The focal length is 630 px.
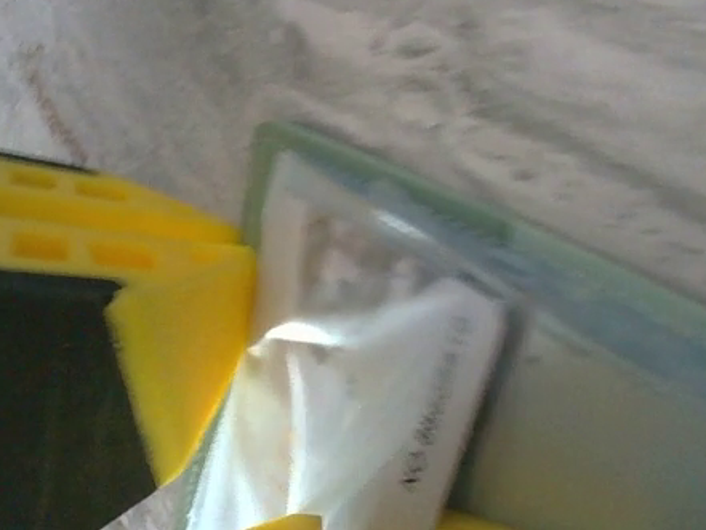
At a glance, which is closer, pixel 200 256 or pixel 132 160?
pixel 200 256

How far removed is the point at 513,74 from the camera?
83 mm

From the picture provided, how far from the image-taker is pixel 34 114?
0.742ft

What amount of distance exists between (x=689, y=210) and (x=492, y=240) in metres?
0.026

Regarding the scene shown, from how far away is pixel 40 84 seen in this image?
217 millimetres

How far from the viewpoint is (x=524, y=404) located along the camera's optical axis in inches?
3.36

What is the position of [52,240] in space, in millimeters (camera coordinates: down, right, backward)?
(-4, -46, -96)

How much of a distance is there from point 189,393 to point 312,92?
5.6 cm

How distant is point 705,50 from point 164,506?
0.557 feet

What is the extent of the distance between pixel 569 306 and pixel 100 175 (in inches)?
3.97

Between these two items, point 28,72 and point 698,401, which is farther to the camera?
point 28,72

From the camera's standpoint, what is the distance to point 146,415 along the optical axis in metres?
0.094

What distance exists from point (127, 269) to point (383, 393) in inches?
1.72

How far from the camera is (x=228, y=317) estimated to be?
0.110 metres

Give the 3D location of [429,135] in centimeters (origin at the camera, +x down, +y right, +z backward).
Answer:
(-1.9, 1.1, -9.4)

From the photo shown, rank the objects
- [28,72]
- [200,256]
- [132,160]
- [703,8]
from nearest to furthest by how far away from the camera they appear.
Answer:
1. [703,8]
2. [200,256]
3. [132,160]
4. [28,72]

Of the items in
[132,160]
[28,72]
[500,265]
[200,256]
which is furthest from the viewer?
[28,72]

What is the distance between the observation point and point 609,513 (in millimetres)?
77

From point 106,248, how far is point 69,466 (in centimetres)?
3.4

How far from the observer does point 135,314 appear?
88 millimetres

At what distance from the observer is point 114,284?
8.8cm

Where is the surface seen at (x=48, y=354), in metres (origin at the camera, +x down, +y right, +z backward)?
(0.012, -0.040, -0.083)
